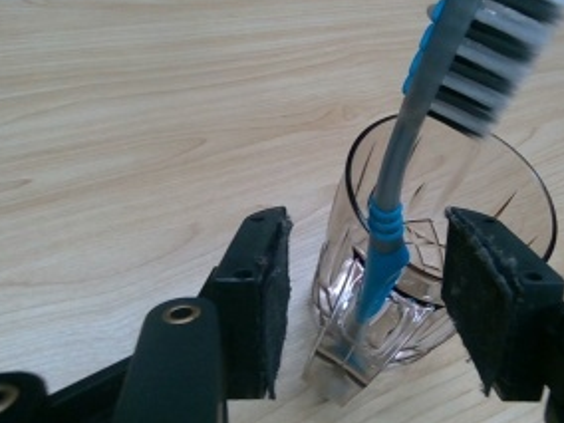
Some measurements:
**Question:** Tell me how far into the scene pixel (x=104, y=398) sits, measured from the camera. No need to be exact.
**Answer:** Around 7 cm.

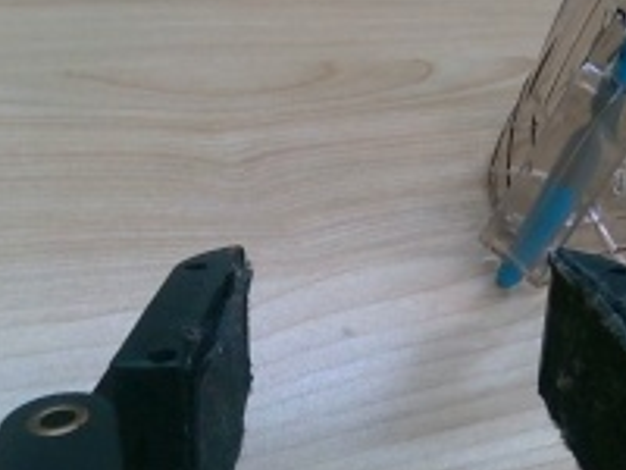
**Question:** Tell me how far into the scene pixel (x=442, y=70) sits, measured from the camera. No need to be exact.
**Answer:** Around 28 cm.

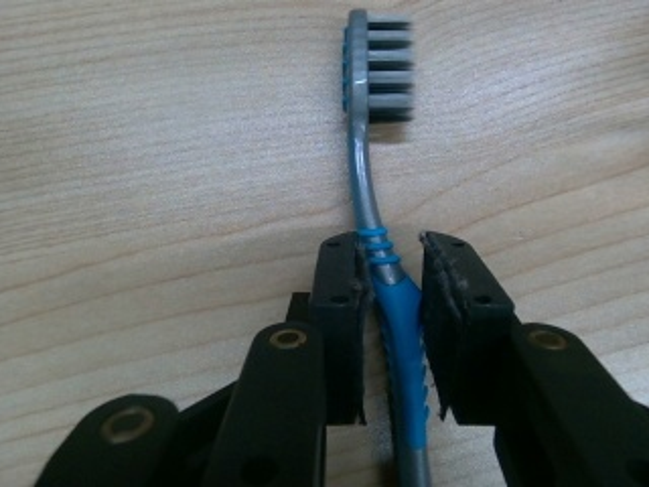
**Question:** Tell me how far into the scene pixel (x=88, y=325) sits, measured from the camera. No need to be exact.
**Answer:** Around 11 cm.

